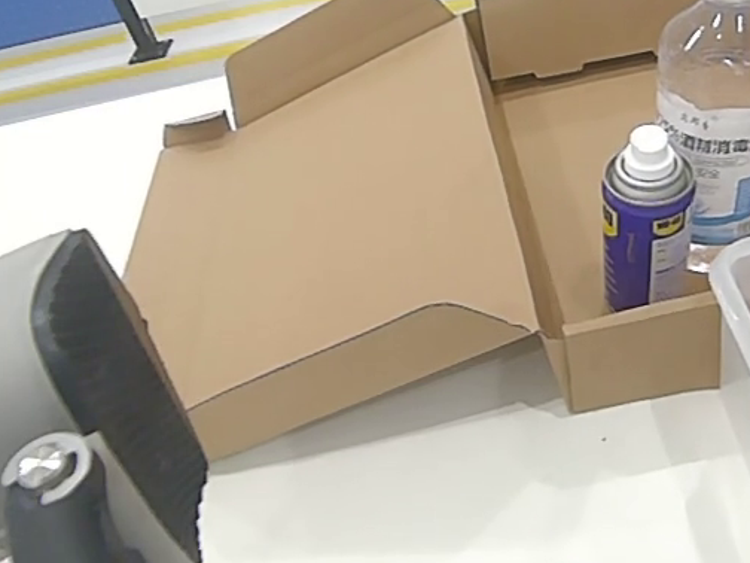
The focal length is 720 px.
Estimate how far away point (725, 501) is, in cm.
32.2
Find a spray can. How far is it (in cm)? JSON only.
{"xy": [648, 213], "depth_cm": 33.3}
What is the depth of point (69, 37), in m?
2.622
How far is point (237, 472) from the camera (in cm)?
37.1
